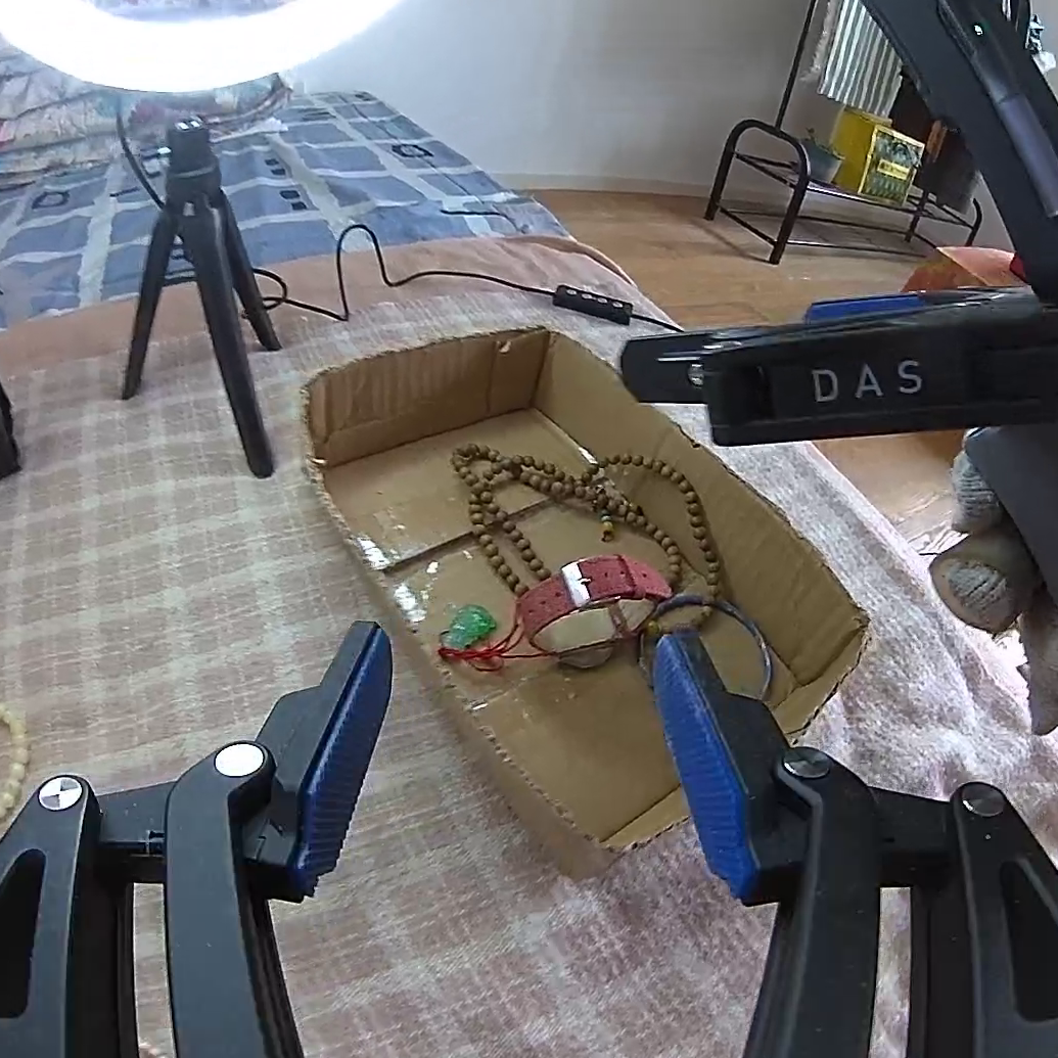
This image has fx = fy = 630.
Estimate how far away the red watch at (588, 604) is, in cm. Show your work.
Actual size ≈ 6.1 cm
Opposite edges: (524, 635), (657, 572)
Size in pixels = sqrt((657 - 524)^2 + (635 - 572)^2) = 147 px
Distance from the camera = focal length * actual size / size in pixels = 630 * 6.1 / 147 = 26.1 cm
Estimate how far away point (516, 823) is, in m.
0.23
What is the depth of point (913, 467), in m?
1.06
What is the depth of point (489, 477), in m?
0.35
